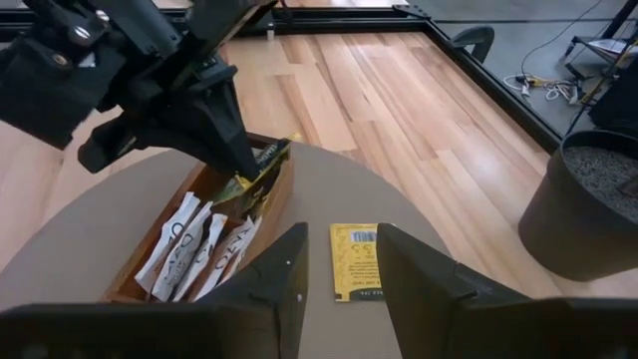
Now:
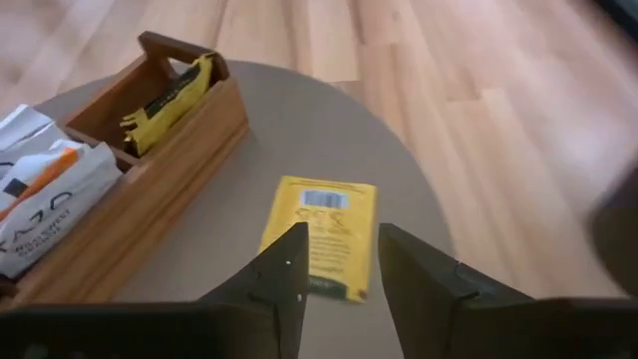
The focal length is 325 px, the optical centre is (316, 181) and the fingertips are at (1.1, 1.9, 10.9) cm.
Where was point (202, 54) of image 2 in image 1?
[274, 142]
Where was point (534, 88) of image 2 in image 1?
[468, 148]
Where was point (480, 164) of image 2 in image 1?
[452, 203]
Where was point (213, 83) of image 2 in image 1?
[284, 163]
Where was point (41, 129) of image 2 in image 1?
[202, 209]
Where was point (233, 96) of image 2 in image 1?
[292, 170]
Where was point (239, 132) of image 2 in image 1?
[289, 196]
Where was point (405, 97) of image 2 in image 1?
[391, 159]
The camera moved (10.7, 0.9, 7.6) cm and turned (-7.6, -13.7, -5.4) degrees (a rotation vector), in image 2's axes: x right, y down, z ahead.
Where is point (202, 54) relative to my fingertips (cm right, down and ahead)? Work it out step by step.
Same point in image 1: (274, 142)
Lens distortion: small
Corrected for the turn = (274, 142) rotated by (7.6, 13.7, 5.4) degrees = (358, 97)
Shift in x = 358 - 202 = 156 px
Pixels from centre = 358 - 316 = 42 px
Depth = (focal length * move right - pixels from centre * move ahead) / shift = (325 * 10.7 - 42 * 7.6) / 156 = (3477.5 - 319.2) / 156 = 3158.3 / 156 = 20.2 cm
Right of the camera = (x - centre x) * depth / focal length = (202 - 316) * 20.2 / 325 = -7.1 cm
Down from the camera = (y - centre y) * depth / focal length = (54 - 181) * 20.2 / 325 = -7.9 cm
From the fingertips = (right, down, depth) - fingertips = (-7.1, -7.9, 20.2) - (1.1, 1.9, 10.9) = (-8.2, -9.8, 9.3) cm
Would closing now pinch that exact spot? no
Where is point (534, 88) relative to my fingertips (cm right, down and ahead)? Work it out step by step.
Same point in image 1: (468, 148)
Lens distortion: small
Corrected for the turn = (468, 148) rotated by (7.6, 13.7, 5.4) degrees = (587, 116)
Shift in x = 587 - 534 = 53 px
Pixels from centre = 587 - 316 = 271 px
Depth = (focal length * move right - pixels from centre * move ahead) / shift = (325 * 10.7 - 271 * 7.6) / 53 = (3477.5 - 2059.6) / 53 = 1417.9 / 53 = 26.8 cm
Right of the camera: about 18.3 cm
Down from the camera: about -7.8 cm
From the fingertips = (right, down, depth) - fingertips = (18.3, -7.8, 26.8) - (1.1, 1.9, 10.9) = (17.2, -9.7, 15.9) cm
Would closing now pinch that exact spot? no
